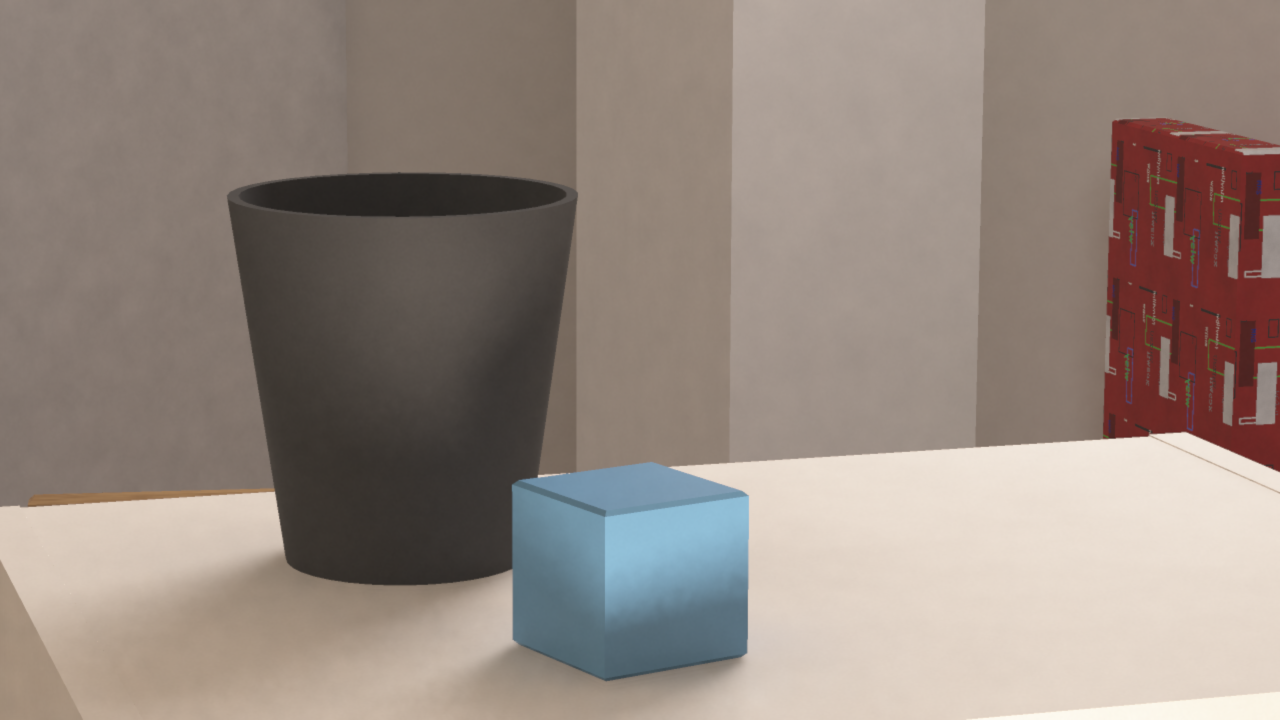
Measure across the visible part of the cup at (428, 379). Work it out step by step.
Real span ≈ 7.6 cm
Opposite edges: (256, 379), (551, 379)
Span in pixels = 551 - 256 = 295 px
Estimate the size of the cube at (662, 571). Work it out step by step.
Real span ≈ 5.6 cm
Opposite edges: (513, 571), (747, 571)
Span in pixels = 747 - 513 = 234 px
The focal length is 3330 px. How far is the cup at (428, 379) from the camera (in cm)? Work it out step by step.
Depth = focal length · real span / span in pixels = 3330 · 7.6 / 295 = 85.8 cm
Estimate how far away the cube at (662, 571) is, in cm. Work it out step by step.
Depth = focal length · real span / span in pixels = 3330 · 5.6 / 234 = 79.7 cm
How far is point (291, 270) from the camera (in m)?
0.839
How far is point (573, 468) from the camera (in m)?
4.829
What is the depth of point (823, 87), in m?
3.341
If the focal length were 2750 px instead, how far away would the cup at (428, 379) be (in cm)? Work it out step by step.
Depth = focal length · real span / span in pixels = 2750 · 7.6 / 295 = 70.8 cm
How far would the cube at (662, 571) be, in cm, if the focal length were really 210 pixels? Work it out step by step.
Depth = focal length · real span / span in pixels = 210 · 5.6 / 234 = 5.0 cm
